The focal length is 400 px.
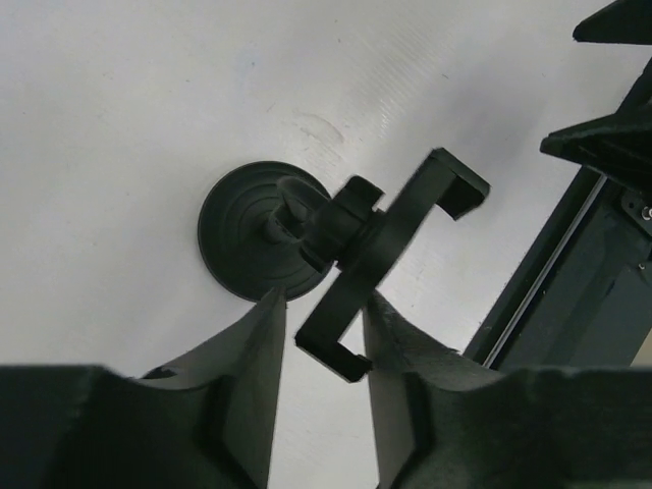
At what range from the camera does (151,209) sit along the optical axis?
0.986 feet

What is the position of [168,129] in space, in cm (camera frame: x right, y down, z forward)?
(-12.2, -9.2, 30.4)

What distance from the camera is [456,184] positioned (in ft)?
0.436

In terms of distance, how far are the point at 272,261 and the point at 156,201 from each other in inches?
3.89

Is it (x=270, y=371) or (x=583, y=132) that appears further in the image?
(x=583, y=132)

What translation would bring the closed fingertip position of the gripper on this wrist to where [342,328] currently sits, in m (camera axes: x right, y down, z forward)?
(0.006, 0.006, -0.032)

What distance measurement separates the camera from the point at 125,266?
0.296 meters

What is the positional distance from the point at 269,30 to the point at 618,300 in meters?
0.424

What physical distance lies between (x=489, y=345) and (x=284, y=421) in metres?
0.201

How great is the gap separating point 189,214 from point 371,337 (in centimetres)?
22.8

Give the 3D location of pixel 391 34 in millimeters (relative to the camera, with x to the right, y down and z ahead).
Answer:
(56, -190, 349)

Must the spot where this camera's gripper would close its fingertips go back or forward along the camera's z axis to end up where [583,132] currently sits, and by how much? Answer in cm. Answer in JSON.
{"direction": "forward", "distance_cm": 6.7}

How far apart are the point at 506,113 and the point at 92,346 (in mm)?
407

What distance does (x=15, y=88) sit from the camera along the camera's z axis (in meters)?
0.279

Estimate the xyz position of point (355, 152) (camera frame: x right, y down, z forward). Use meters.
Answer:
(0.023, -0.084, 0.340)

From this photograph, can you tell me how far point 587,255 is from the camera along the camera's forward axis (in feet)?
1.305

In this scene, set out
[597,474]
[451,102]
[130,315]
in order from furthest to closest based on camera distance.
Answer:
1. [451,102]
2. [130,315]
3. [597,474]

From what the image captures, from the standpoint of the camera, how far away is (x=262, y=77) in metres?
0.321

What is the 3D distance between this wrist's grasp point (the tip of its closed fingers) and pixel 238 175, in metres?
0.187

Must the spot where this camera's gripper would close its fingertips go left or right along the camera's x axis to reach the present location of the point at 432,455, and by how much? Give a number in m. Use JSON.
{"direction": "right", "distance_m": 0.017}

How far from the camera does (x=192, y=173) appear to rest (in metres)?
0.308

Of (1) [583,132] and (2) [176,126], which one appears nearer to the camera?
(1) [583,132]

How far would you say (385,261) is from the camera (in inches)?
4.77

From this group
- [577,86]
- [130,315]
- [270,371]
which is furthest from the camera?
[577,86]

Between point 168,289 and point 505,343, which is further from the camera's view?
point 505,343

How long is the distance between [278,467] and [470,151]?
32.2cm

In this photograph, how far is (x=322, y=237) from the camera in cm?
12.7
